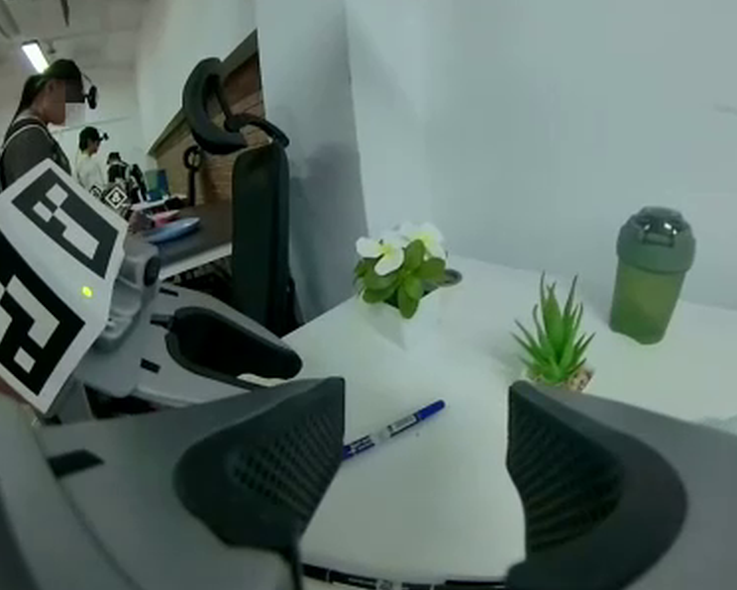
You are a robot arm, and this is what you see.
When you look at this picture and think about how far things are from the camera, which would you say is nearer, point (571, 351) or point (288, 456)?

point (288, 456)

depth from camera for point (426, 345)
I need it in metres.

about 0.357m

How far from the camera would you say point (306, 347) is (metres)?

about 0.392m

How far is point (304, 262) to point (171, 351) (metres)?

about 0.714m

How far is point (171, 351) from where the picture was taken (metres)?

about 0.155m

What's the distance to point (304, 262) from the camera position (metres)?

about 0.854m

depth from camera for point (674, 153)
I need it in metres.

about 0.262m

